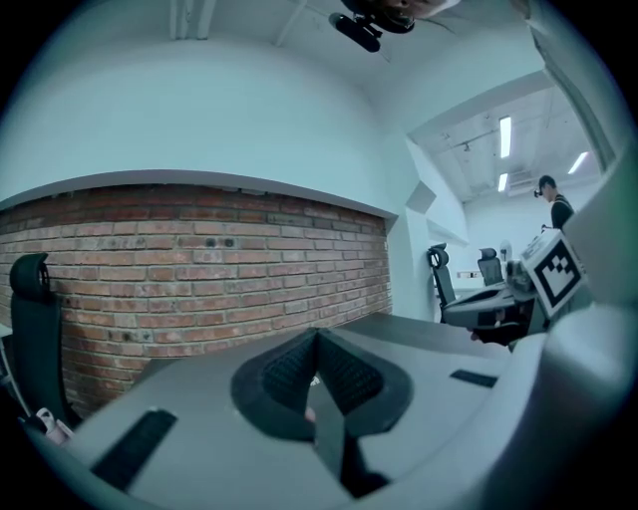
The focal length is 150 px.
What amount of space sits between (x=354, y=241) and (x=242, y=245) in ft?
2.065

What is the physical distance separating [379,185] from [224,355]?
4.044 ft

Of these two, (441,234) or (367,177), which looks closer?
(367,177)

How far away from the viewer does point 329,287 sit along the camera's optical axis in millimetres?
770

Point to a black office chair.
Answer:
[35,334]

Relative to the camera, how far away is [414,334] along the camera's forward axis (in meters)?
0.538

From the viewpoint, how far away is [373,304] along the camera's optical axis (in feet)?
3.085

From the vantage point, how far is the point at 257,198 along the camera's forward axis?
61.9cm

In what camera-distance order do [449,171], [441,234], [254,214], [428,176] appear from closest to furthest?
1. [254,214]
2. [428,176]
3. [441,234]
4. [449,171]

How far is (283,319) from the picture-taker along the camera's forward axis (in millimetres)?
620

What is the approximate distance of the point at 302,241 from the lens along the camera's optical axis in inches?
28.23

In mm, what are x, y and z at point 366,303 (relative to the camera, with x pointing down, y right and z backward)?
(308, 303, -906)

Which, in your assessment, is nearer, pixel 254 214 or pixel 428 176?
pixel 254 214

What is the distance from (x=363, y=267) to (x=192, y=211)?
926mm

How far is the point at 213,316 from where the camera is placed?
475 mm

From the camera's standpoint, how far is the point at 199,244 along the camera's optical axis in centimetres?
48.0

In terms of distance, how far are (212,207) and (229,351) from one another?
0.574 m

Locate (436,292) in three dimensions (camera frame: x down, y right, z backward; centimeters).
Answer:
(32.5, 101.8, -108.9)
